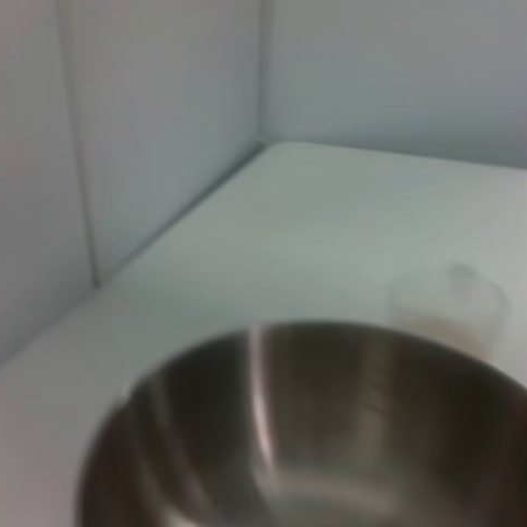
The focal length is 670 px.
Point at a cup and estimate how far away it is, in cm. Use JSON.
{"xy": [448, 309], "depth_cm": 52.7}
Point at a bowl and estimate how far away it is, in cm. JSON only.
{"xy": [338, 429], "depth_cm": 38.4}
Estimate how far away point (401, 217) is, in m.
0.666
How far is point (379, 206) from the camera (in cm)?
68.7
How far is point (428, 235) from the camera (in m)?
0.632
